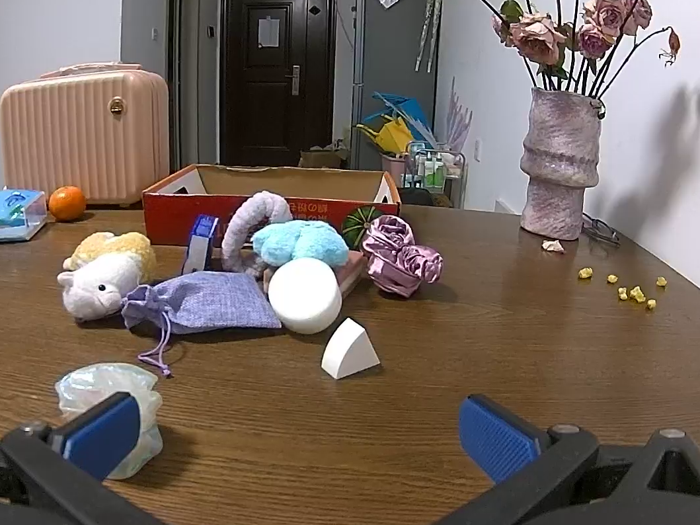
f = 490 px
Query: how far between the red cardboard box at [181, 207] and the white round sponge at [306, 294]
Report lengths in centimetres.
Result: 27.3 cm.
Query: how far between the purple drawstring pouch at [210, 303] and the pink scrunchie at [398, 256]
Report lengths in centimetres.
Result: 21.5 cm.
Query: how far between the white wedge sponge at [349, 349] and the white plush at [97, 289]
Report lengths in centimetres.
Result: 22.8 cm.
Query: how wide would u say the white wedge sponge at [349, 349] is
Report lengths in centimetres.
Result: 4.0 cm.
